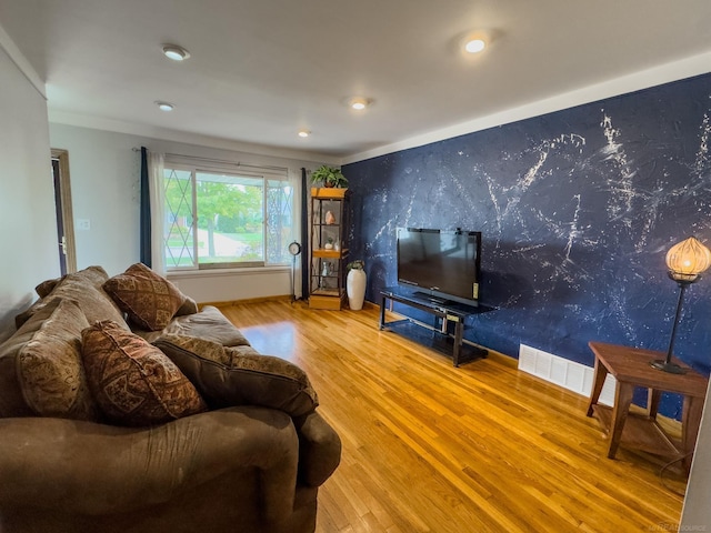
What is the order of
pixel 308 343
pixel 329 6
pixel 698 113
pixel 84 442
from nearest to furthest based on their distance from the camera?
pixel 84 442 < pixel 329 6 < pixel 698 113 < pixel 308 343

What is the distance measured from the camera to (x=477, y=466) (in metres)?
1.76

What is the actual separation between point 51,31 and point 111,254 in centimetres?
271

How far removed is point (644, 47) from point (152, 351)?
2.92 meters

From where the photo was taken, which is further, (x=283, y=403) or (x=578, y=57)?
(x=578, y=57)

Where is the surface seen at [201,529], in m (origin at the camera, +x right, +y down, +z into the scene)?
(-0.49, 0.83, 1.02)

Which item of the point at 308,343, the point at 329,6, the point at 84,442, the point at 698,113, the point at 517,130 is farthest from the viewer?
the point at 308,343

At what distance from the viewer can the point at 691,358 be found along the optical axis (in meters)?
2.03

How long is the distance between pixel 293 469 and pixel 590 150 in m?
2.87

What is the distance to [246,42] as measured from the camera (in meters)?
1.92

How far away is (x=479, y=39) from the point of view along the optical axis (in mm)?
1801

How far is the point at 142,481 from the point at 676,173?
3.10 metres

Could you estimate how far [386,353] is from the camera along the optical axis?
127 inches

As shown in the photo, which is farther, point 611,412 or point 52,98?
point 52,98

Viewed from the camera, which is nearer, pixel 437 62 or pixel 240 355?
pixel 240 355

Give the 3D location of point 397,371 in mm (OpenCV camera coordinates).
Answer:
(367, 926, 2861)

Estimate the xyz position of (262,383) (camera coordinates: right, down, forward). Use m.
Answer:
(-0.31, 0.39, 1.09)

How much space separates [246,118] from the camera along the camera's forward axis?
3.39 meters

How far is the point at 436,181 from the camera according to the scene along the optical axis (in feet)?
12.3

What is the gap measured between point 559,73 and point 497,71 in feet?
1.42

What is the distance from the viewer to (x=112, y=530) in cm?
91

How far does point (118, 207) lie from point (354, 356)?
3391 millimetres

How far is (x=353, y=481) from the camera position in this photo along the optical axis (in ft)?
5.40
